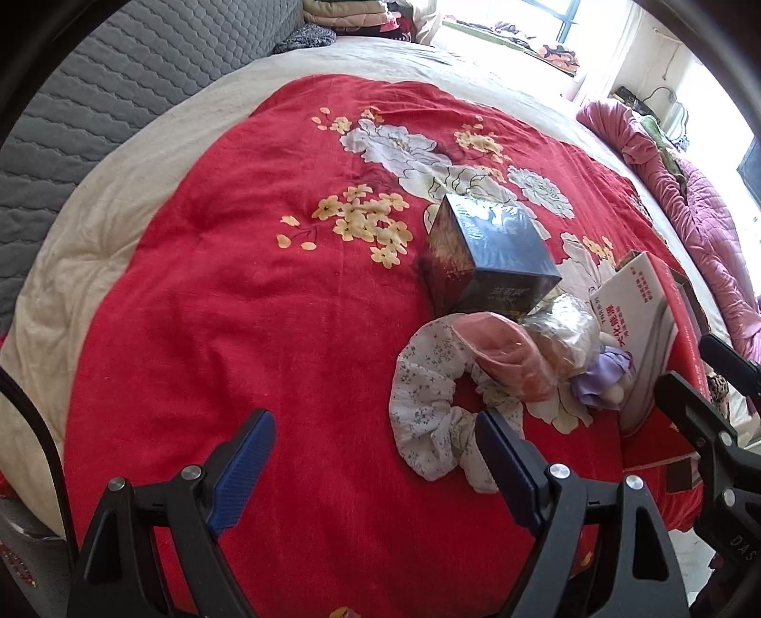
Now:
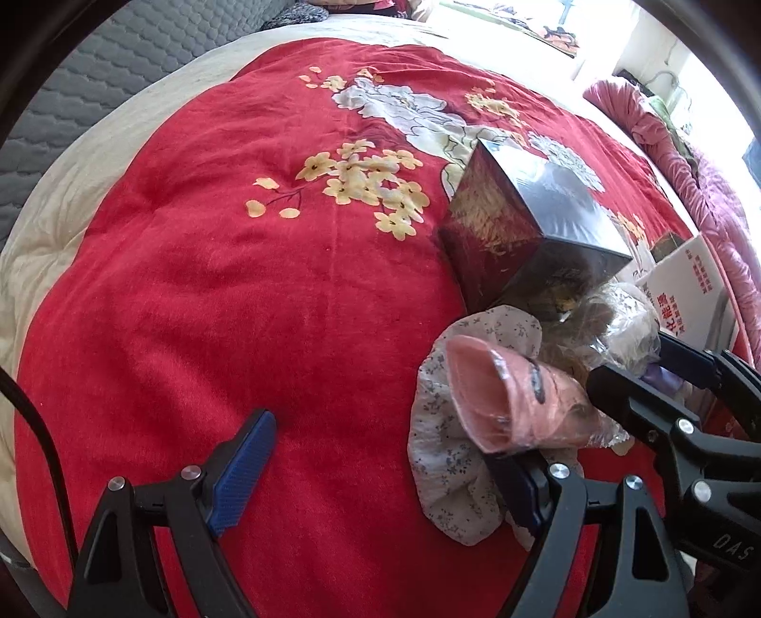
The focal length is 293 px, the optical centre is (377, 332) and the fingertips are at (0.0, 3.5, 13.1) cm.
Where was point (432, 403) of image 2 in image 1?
[405, 376]
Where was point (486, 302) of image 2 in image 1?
[446, 311]
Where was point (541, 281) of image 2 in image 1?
[484, 297]
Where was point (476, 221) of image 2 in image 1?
[441, 255]
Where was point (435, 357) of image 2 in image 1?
[410, 347]
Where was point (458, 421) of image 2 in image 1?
[426, 390]
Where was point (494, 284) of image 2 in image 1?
[450, 299]
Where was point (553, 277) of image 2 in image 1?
[493, 294]
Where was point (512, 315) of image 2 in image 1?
[461, 321]
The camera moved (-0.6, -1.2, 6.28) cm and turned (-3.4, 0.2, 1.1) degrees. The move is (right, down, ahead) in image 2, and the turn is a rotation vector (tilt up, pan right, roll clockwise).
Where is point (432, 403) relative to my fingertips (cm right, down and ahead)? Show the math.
Match in image 1: (405, 376)
Lens distortion: small
Without the rotation = (405, 376) rotated by (3.4, -0.2, -1.1) degrees = (404, 358)
Disparity in y = 358 - 403 = -45 px
Pixels from centre = 358 - 332 = 26 px
Depth = (focal length × move down - pixels from centre × move ahead) / disparity = (293 × (-1.2) - 26 × 6.28) / (-45) = (-351.6 - 163.28) / (-45) = -514.88 / (-45) = 11.4 cm
Right of the camera ≈ 2.2 cm
Down from the camera ≈ 2.9 cm
Offset = (right, down, depth) - fingertips = (2.2, 2.9, 11.4) - (0.0, 3.5, 13.1) = (2.2, -0.6, -1.7) cm
Would the fingertips close on that exact spot? maybe
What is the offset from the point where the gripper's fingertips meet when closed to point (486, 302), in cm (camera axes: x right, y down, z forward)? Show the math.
Match in image 1: (446, 311)
Lens distortion: too large to triangulate
Depth by eye ≈ 13.4 cm
Right of the camera ≈ 5.2 cm
Down from the camera ≈ -1.4 cm
Offset = (right, down, depth) - fingertips = (5.2, -1.4, 13.4) - (0.0, 3.5, 13.1) = (5.2, -4.9, 0.3) cm
Would the fingertips close on that exact spot? no
